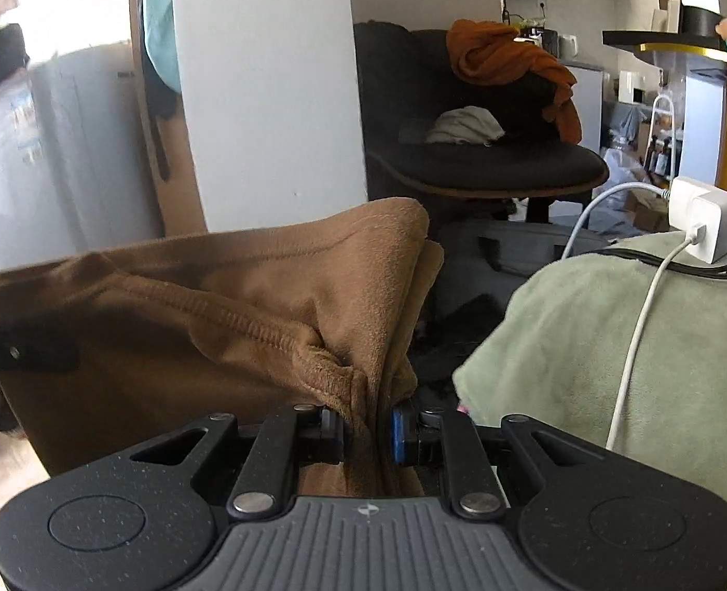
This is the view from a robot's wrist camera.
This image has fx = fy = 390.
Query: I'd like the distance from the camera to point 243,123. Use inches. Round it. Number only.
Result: 19
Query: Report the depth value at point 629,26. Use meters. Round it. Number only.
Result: 2.02
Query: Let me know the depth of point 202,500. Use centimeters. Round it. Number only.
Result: 5
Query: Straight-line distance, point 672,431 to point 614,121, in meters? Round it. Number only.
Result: 3.13
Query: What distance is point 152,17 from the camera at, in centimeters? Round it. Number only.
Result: 56
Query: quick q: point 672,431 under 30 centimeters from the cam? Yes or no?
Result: Yes.
